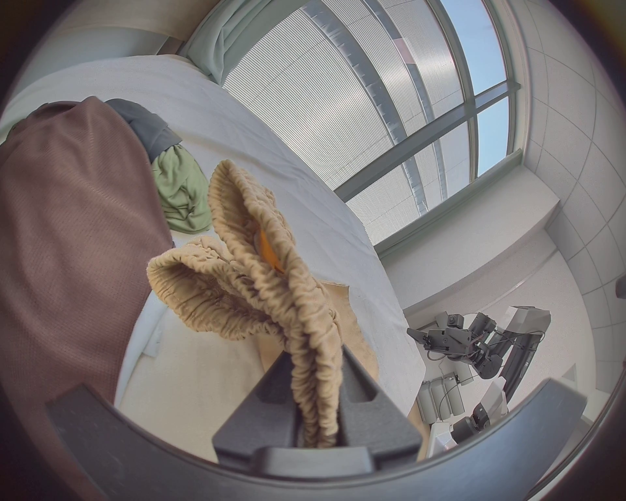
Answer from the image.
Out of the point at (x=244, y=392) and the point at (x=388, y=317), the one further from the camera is the point at (x=388, y=317).
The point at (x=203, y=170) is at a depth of 265 millimeters.
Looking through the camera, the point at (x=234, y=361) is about 161 millimeters away.
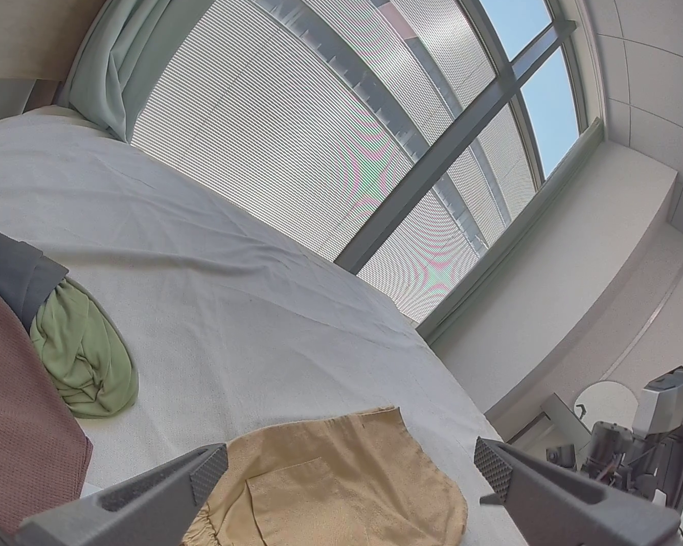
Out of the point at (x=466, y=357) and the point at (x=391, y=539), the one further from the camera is the point at (x=466, y=357).
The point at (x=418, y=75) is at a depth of 1199 millimeters.
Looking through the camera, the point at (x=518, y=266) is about 1926 millimeters away.
